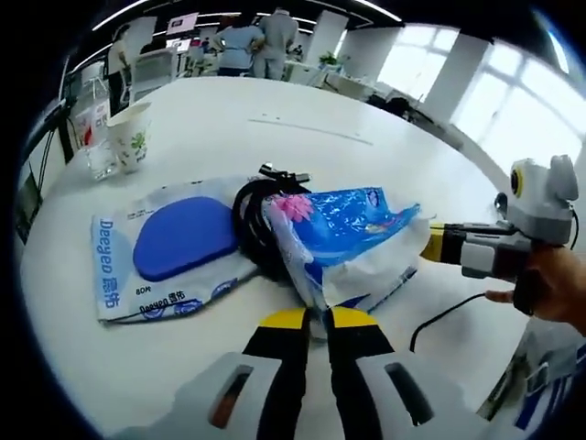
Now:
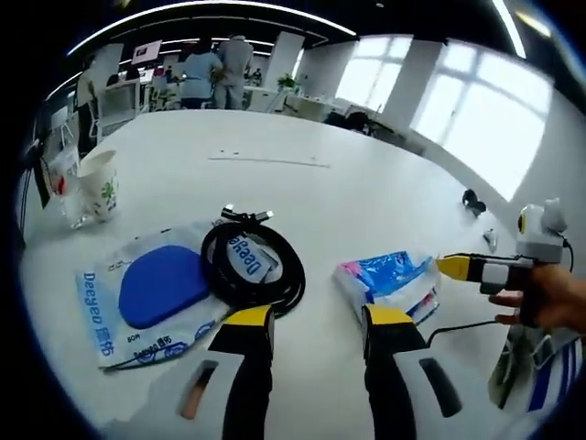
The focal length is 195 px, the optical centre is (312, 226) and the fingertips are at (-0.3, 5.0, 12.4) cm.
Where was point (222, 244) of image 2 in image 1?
[257, 201]
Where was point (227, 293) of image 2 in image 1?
[255, 250]
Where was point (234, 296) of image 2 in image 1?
[262, 254]
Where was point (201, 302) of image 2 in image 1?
[225, 257]
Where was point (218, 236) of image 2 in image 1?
[253, 193]
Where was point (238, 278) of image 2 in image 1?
[270, 236]
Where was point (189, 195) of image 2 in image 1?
[225, 152]
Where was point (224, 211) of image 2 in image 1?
[263, 167]
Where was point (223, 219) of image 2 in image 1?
[260, 176]
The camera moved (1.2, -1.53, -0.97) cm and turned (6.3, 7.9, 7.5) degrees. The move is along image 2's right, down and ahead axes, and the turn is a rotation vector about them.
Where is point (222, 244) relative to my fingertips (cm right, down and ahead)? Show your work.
In image 1: (257, 201)
Lens distortion: too large to triangulate
Depth: about 18.0 cm
Right of the camera: about -8.9 cm
Down from the camera: about 1.8 cm
From the fingertips = (right, down, depth) - fingertips = (-8.9, 1.8, 18.0) - (-0.3, 5.0, 12.4) = (-8.6, -3.2, 5.6) cm
Is that point where the fingertips would close? no
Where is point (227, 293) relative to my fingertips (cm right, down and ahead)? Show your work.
In image 1: (255, 250)
Lens distortion: too large to triangulate
Depth: about 15.1 cm
Right of the camera: about -7.4 cm
Down from the camera: about 5.8 cm
From the fingertips = (right, down, depth) - fingertips = (-7.4, 5.8, 15.1) - (-0.3, 5.0, 12.4) = (-7.1, 0.8, 2.7) cm
Is that point where the fingertips would close? no
